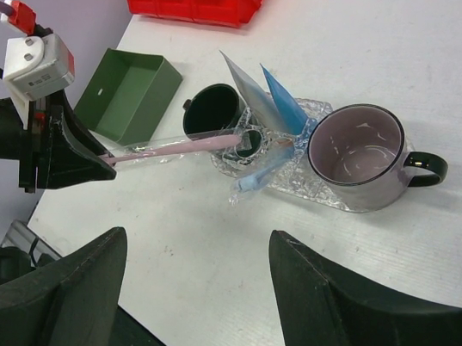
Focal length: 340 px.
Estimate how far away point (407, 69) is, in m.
0.413
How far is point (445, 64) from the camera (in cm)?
38.9
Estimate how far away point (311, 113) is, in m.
0.369
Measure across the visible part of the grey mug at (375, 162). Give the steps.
Actual span ≈ 11.1 cm
Edge pixels: (328, 115), (404, 191)
Span in pixels = √((404 − 328)² + (191 − 115)²) = 107 px
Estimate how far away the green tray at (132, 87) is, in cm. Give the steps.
Actual span ≈ 19.5 cm
Edge pixels: (105, 136), (149, 55)
Span in pixels = √((149 − 105)² + (136 − 55)²) = 92 px
Distance = focal length × actual span / span in pixels = 340 × 19.5 / 92 = 72.1 cm
